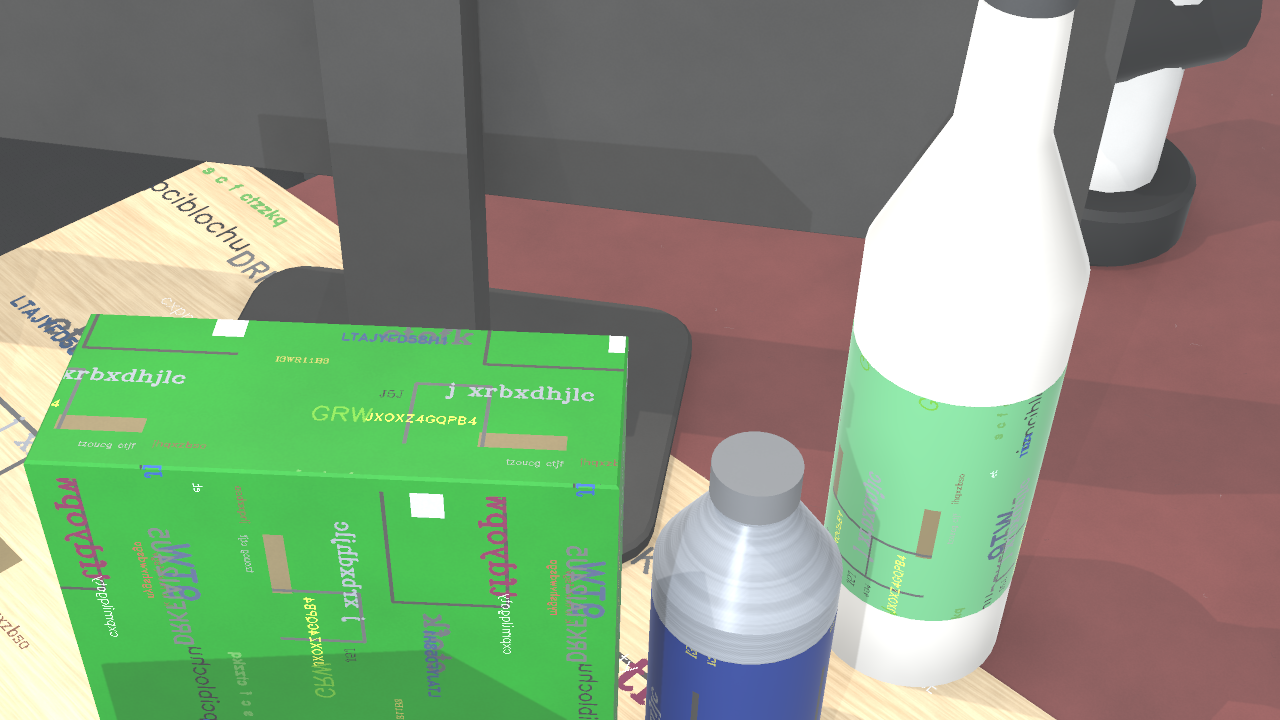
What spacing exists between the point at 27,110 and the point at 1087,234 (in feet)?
1.69

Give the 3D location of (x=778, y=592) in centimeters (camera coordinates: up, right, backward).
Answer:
(-7.5, 4.5, -53.7)

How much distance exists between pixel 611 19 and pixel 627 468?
0.21 metres

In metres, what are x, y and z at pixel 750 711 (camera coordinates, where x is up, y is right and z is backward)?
(-0.120, 0.038, -0.564)

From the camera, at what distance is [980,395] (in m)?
0.56

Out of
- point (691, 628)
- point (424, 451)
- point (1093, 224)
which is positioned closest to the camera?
point (424, 451)

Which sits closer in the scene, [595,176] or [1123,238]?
[595,176]

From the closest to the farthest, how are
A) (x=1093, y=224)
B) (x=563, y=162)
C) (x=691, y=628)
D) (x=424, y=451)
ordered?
(x=424, y=451), (x=691, y=628), (x=563, y=162), (x=1093, y=224)

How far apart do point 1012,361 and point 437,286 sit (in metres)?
0.25

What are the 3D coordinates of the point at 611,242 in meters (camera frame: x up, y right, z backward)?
(0.062, -0.015, -0.876)

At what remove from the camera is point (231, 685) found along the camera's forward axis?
0.51m

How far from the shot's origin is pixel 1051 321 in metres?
0.54

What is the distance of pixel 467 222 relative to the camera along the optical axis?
65.8cm

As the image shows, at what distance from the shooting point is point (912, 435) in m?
0.57

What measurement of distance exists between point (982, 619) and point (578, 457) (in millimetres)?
250

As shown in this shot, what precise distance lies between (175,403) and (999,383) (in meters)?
0.27

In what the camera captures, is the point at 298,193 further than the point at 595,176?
Yes

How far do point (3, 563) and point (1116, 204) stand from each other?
22.10 inches

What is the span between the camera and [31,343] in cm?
80.0

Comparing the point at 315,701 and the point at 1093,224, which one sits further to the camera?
the point at 1093,224

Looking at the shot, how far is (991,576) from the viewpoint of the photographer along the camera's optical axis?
62.3 centimetres

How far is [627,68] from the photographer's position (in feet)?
2.07

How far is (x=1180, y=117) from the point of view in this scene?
3.233ft
